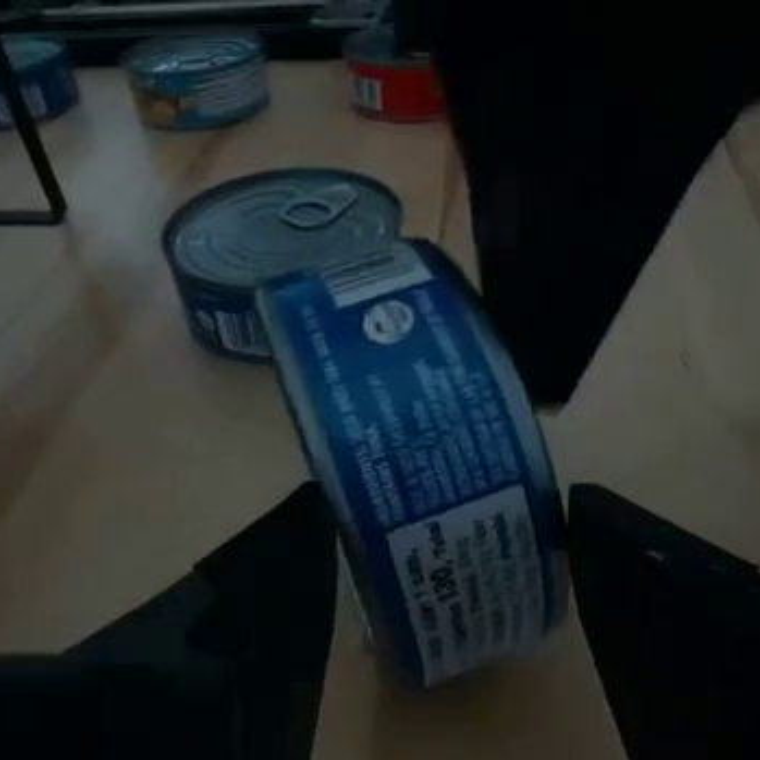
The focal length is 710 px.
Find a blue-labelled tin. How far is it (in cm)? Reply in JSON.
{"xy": [401, 384], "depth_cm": 11.2}
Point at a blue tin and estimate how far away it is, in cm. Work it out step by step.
Position in the image: (199, 75)
Endpoints: (133, 90), (264, 72)
Span in pixels = sqrt((264 - 133)^2 + (90 - 72)^2) = 132 px
Real span ≈ 7.5 cm
Depth = focal length * real span / span in pixels = 710 * 7.5 / 132 = 40.3 cm
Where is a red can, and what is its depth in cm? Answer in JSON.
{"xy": [397, 90], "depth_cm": 38.2}
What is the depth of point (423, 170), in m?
0.347
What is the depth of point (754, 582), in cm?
7.4
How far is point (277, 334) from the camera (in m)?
0.121
